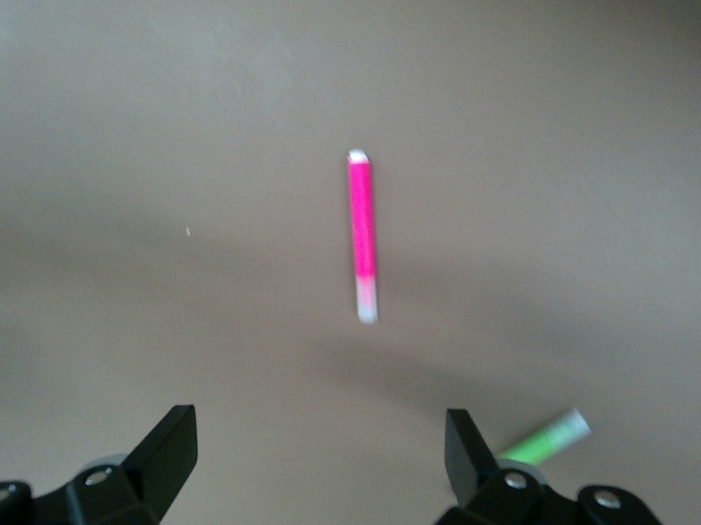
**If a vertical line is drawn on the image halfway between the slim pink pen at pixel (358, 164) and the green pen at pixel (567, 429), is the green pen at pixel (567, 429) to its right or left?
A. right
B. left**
A

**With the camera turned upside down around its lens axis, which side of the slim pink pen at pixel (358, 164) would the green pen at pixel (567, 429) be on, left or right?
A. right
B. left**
B

